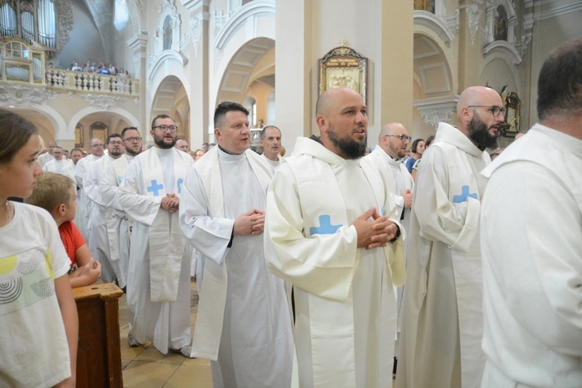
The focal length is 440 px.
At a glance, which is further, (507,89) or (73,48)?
(73,48)

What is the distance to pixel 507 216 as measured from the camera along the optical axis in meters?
1.24

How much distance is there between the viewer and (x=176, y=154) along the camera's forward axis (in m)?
4.20

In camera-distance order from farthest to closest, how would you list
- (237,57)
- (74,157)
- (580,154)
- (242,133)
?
(237,57)
(74,157)
(242,133)
(580,154)

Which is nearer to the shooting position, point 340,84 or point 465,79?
point 340,84

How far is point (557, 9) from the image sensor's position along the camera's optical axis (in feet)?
46.0

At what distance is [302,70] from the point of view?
305 inches

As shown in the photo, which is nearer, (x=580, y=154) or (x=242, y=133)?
(x=580, y=154)

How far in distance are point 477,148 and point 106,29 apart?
23.9 m

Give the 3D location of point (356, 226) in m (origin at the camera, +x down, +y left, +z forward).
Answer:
(0.15, -0.30, 2.00)

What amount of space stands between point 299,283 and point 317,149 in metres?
0.69

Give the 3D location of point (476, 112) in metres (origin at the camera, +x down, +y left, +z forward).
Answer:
(-0.52, -1.19, 2.79)

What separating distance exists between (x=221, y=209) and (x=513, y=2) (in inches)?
586

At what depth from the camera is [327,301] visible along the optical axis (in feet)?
6.67

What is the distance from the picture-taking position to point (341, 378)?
1990 mm

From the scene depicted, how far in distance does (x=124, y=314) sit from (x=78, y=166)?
3794 mm

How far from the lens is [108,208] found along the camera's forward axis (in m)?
5.95

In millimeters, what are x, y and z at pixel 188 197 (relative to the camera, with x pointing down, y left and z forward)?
(24, 702, 2977)

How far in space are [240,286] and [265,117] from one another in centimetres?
1810

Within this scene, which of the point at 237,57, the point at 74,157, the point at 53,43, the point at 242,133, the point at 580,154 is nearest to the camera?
the point at 580,154

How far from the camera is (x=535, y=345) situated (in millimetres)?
1218

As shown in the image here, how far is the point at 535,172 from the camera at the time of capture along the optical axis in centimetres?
121

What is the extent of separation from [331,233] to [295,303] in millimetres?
405
